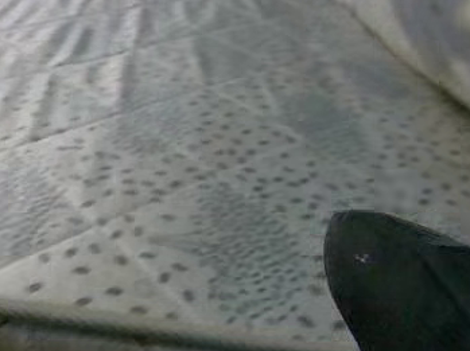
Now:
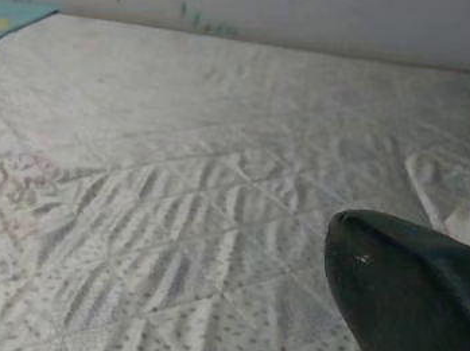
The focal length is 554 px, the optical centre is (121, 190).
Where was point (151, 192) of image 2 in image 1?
out of view
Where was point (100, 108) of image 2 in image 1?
out of view
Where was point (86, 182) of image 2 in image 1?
out of view
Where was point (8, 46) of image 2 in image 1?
out of view
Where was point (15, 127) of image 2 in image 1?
out of view
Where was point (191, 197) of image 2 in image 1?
out of view
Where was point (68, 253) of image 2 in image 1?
out of view
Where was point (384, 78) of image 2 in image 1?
out of view
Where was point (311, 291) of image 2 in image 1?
[230, 44]
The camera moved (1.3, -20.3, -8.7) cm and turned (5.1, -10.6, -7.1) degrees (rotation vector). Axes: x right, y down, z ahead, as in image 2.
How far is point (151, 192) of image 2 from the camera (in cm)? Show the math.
Match in image 1: out of view, so can't triangulate
Estimated depth ~ 81.4 cm
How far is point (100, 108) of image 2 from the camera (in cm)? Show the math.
Match in image 1: out of view, so can't triangulate
Estimated depth ~ 105.9 cm
